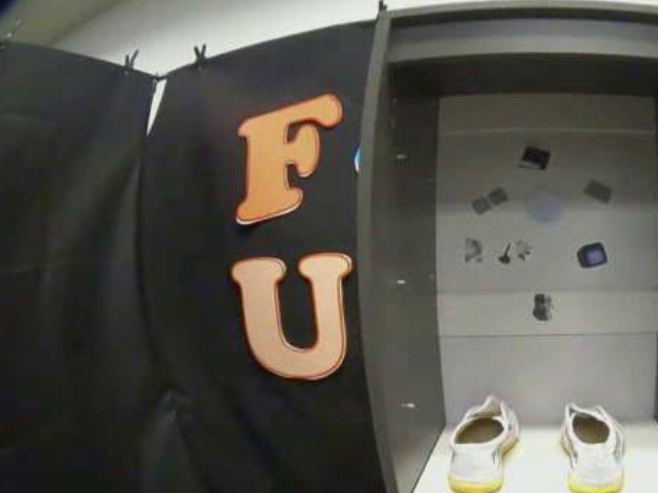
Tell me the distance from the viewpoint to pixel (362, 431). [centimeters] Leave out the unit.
93.4
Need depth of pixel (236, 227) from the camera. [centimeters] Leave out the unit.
106.9
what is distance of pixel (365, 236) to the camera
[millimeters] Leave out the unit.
454
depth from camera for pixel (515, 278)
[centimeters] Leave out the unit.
68.3
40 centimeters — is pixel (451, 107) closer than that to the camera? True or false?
False.
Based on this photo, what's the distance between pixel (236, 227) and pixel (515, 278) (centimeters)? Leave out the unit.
64.0
